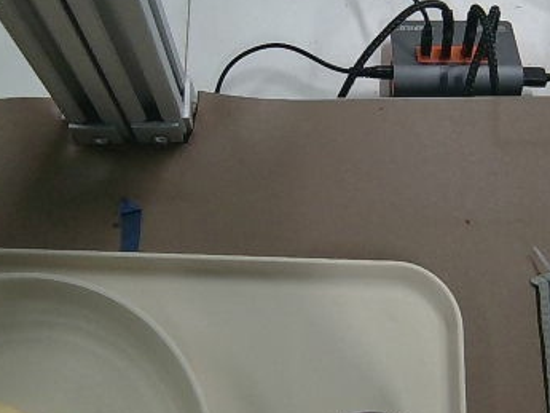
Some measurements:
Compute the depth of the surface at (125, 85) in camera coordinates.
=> 36.5 centimetres
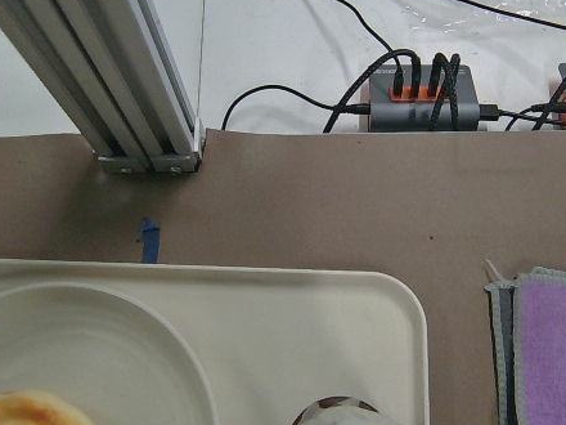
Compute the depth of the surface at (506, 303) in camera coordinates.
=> 36.9 centimetres
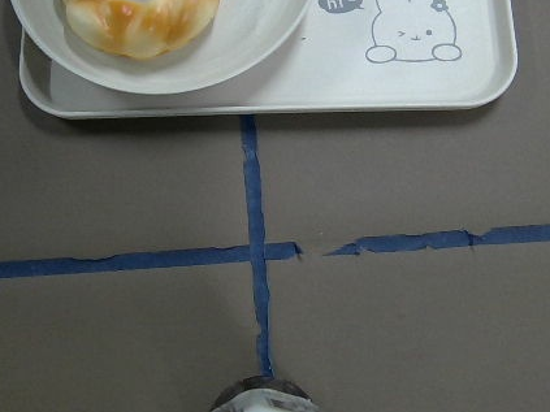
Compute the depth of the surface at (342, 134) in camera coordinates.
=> 37.6 centimetres
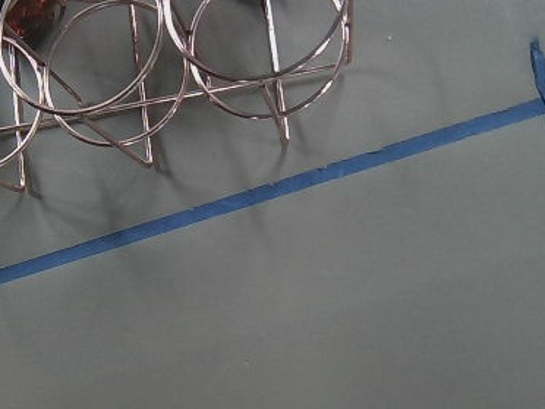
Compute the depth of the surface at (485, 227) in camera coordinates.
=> 40.7 centimetres
